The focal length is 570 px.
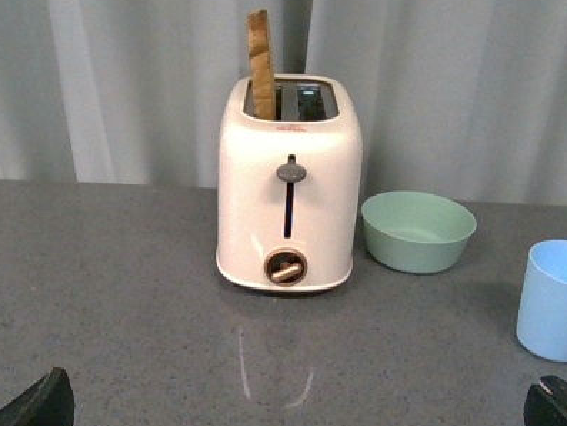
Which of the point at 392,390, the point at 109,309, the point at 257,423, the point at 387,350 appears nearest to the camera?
the point at 257,423

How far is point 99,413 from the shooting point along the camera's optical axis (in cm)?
40.3

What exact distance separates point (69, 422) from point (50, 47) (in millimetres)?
698

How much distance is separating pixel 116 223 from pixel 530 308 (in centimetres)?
46.0

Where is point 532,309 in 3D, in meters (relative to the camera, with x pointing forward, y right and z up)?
(0.483, 0.207, -0.081)

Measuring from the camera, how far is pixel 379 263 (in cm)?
62.4

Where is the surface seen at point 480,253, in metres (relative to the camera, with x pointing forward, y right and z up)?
(0.655, 0.221, -0.047)

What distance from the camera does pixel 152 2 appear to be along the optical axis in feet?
2.28

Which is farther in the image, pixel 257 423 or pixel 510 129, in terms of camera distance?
pixel 510 129

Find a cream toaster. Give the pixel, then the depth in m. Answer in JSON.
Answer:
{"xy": [289, 183], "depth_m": 0.484}

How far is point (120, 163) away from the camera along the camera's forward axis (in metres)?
0.76

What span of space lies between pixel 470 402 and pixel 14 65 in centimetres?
65.4

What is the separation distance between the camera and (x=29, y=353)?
459mm

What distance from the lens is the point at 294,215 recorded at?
0.50m

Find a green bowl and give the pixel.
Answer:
(419, 230)

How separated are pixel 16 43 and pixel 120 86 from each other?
0.14 m

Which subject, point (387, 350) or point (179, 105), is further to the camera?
point (179, 105)

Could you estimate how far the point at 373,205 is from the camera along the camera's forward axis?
0.66 m

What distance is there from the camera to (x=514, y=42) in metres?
0.70
